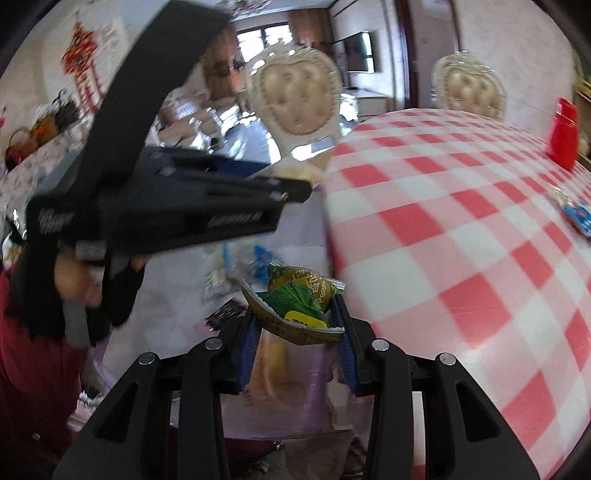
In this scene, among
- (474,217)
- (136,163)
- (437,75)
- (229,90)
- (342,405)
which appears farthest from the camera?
(229,90)

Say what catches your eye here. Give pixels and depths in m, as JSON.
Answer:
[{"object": "green-yellow snack packet", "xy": [295, 307], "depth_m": 0.103}]

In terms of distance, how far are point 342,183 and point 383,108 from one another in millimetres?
3123

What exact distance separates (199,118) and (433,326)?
11.282 feet

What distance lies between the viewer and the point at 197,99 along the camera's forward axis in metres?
3.490

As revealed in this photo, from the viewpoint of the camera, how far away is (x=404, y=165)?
1.014 ft

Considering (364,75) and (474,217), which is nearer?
(474,217)

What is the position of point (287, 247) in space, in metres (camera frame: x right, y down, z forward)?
(-0.015, 0.002, 0.385)

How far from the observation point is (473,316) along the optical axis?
13.1 cm

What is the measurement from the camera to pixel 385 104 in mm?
2522

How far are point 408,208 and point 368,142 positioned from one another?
0.725 ft

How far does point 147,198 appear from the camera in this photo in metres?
0.069

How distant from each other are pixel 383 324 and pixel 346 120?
357.7cm

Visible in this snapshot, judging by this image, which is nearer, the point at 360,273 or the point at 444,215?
the point at 360,273

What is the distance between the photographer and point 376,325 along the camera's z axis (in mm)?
149

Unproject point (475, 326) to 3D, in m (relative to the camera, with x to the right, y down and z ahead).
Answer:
(0.137, 0.061, 0.125)

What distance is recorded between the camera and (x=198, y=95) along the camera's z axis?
11.811ft

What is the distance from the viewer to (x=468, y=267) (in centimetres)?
16.3
